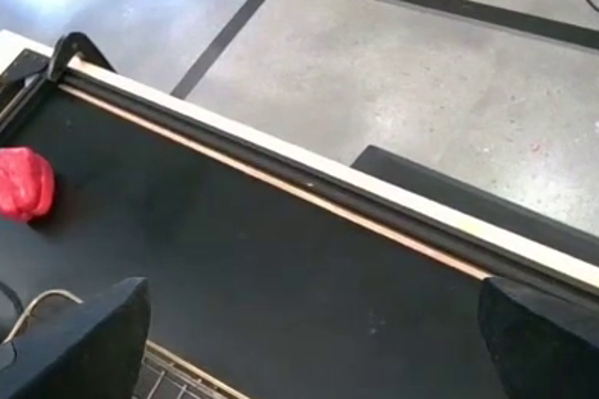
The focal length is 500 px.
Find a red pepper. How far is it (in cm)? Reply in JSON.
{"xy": [16, 177], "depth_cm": 52.3}
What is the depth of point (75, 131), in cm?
61.1
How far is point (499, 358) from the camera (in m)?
0.101
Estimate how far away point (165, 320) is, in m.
0.468
